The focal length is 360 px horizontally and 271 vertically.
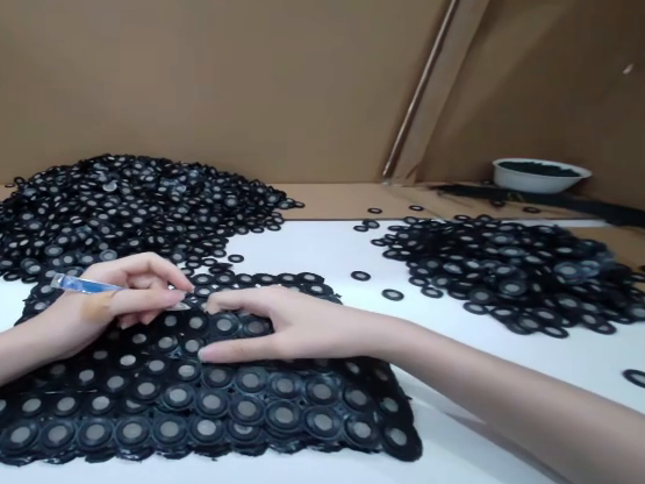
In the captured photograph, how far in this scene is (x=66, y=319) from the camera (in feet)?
0.628

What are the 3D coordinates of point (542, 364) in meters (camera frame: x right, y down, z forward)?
(0.151, 0.121, 0.354)

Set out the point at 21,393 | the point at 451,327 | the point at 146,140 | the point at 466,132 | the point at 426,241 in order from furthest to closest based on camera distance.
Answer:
the point at 466,132
the point at 146,140
the point at 426,241
the point at 451,327
the point at 21,393

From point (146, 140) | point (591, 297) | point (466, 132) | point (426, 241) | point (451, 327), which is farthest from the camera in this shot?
point (466, 132)

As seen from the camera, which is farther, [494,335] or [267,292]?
[494,335]

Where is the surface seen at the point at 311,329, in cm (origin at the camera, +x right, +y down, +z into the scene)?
(-0.9, 7.3, 24.3)

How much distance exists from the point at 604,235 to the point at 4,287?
2.323 feet

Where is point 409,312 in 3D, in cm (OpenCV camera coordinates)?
(7.1, 8.4, 38.7)

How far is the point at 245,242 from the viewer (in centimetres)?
45.9

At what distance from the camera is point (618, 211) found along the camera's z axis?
0.693 metres

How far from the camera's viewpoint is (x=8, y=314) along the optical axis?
0.848ft

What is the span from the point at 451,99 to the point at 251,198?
0.358m

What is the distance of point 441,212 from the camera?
62.7 centimetres

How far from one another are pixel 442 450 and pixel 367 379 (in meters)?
0.058

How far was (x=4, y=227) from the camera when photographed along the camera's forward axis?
0.358m

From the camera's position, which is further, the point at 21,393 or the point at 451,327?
the point at 451,327

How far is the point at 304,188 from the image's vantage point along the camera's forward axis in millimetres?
649

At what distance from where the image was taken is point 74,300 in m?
0.202

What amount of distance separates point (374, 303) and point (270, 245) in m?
0.146

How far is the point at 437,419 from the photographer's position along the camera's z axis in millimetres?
279

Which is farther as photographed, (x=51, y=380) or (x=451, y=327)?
(x=451, y=327)

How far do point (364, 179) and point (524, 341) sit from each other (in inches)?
16.80

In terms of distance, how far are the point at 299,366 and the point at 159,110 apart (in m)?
0.558
